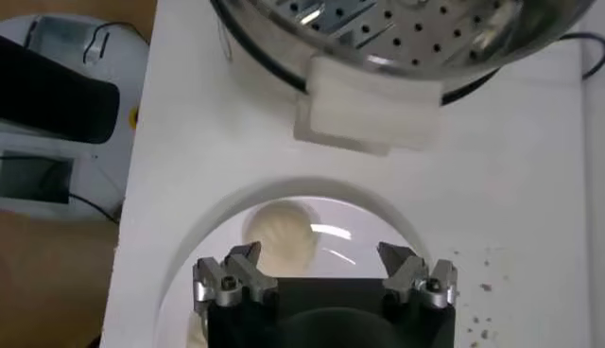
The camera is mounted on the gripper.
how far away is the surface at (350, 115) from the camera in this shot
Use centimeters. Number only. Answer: 17.9
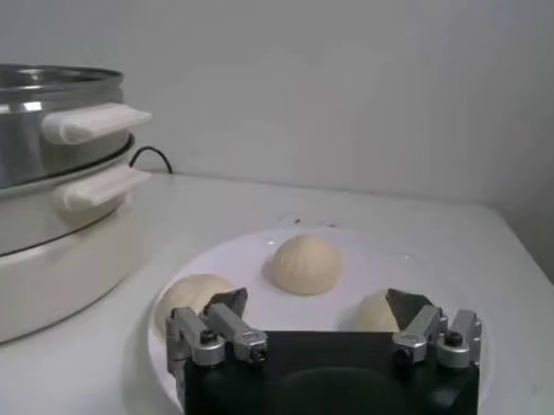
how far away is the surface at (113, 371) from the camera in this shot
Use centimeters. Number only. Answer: 33.5
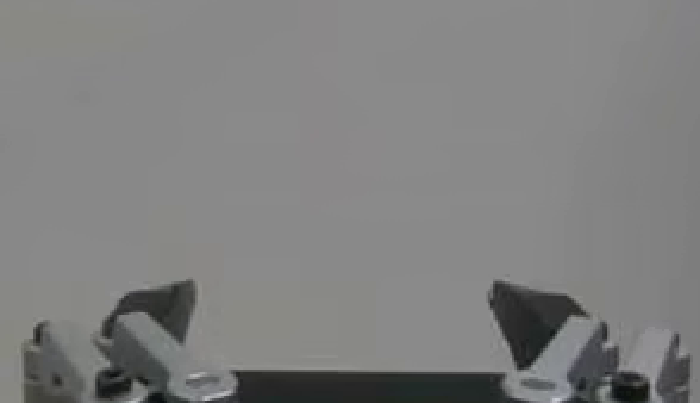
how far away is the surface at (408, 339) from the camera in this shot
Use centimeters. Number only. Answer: 58.0
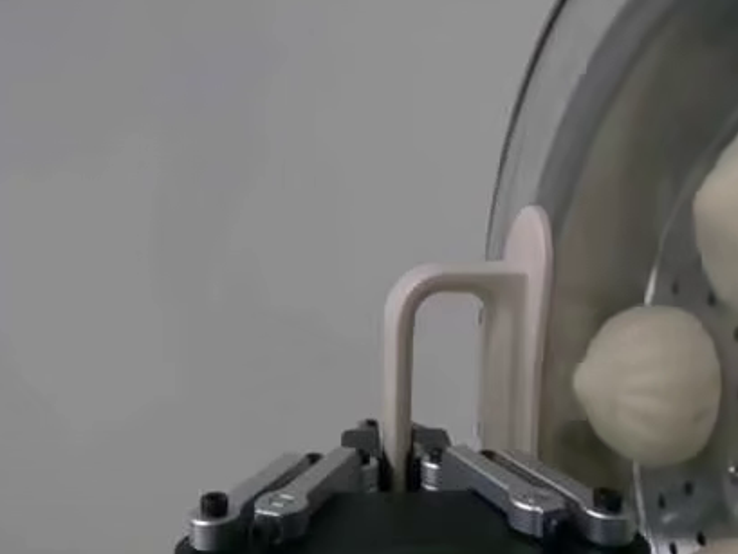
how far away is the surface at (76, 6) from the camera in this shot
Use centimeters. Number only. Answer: 51.8
